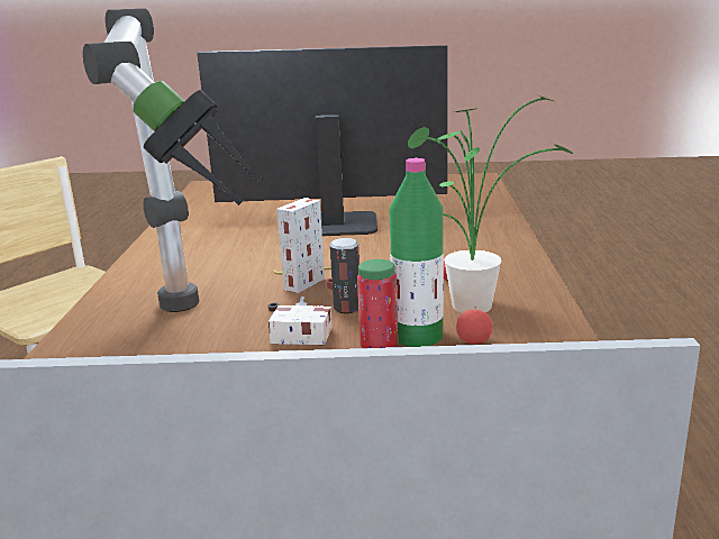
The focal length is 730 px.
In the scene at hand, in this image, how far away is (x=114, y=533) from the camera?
0.965 m

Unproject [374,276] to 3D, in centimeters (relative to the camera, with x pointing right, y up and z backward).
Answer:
(2.4, -1.2, -116.6)

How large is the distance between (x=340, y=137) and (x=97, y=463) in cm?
106.7

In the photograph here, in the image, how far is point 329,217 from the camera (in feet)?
6.020

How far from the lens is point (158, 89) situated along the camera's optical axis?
1.067 m

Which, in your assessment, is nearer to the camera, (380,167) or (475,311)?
(475,311)

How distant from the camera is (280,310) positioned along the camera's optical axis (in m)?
1.296

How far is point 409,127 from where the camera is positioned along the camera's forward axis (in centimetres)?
178.0

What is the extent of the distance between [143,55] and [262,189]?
0.587 meters

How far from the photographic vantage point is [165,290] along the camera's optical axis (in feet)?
4.680

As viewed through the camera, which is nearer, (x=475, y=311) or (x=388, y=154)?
(x=475, y=311)

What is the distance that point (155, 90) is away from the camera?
3.490 ft

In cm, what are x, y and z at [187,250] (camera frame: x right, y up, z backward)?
(-40.2, 4.3, -173.7)

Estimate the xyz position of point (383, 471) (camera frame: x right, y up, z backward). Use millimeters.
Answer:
(31, -254, -920)

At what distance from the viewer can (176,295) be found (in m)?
1.402

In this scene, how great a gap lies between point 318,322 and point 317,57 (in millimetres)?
756

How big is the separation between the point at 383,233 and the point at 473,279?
52.9cm

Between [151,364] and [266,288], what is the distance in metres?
0.641

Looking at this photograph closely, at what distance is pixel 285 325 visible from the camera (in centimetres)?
125.4

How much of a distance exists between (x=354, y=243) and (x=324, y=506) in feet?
1.740
